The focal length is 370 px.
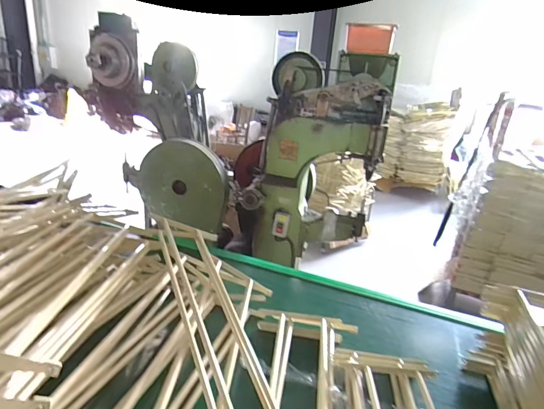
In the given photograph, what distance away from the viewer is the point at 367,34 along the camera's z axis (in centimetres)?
166.0

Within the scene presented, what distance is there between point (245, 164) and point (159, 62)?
0.681m

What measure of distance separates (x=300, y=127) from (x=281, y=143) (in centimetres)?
11.4

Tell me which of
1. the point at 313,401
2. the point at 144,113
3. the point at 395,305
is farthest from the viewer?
the point at 144,113

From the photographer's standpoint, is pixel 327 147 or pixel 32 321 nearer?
pixel 32 321

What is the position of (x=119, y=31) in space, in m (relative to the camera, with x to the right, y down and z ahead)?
(-0.732, -0.831, 1.768)

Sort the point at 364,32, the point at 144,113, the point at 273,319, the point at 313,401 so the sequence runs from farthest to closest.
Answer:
the point at 144,113
the point at 364,32
the point at 273,319
the point at 313,401

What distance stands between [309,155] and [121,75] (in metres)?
1.026

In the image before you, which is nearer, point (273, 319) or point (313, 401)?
point (313, 401)

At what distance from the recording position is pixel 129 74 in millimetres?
1821

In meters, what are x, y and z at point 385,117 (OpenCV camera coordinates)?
(0.526, -0.406, 1.711)

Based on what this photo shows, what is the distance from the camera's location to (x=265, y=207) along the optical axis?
1.810 m

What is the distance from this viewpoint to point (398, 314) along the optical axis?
4.201 ft

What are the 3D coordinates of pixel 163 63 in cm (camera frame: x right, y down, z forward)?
(-50.8, -65.8, 172.5)

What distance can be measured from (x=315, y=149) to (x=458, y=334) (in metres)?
0.948

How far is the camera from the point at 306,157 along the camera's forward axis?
1729 mm

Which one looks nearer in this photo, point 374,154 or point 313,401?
point 313,401

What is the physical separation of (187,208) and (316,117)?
75.4 centimetres

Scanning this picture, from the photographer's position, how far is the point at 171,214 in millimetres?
1826

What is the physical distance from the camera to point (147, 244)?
113.8 cm

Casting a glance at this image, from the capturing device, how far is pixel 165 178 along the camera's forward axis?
5.923 feet

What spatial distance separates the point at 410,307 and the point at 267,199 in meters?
0.807

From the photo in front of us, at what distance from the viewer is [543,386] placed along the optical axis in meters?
0.747
